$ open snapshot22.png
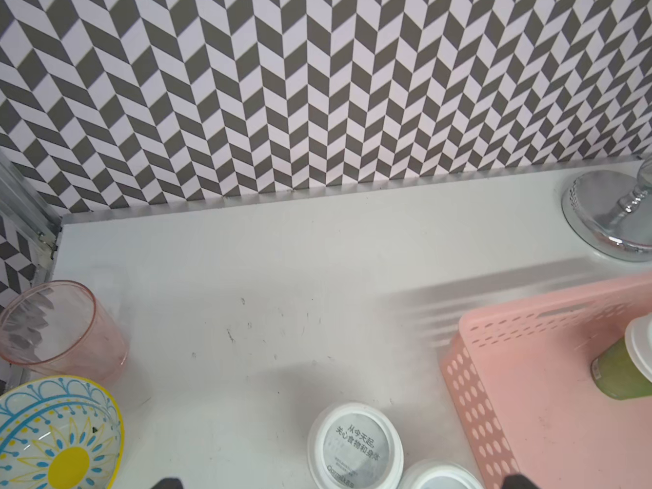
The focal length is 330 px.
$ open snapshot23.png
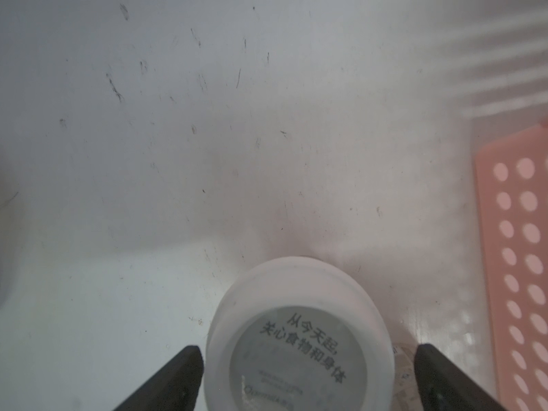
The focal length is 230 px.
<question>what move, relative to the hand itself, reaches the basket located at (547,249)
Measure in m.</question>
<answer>Right: 0.116 metres, up: 0.028 metres and forward: 0.025 metres</answer>
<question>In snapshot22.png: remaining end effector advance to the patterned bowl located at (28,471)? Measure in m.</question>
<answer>About 0.117 metres</answer>
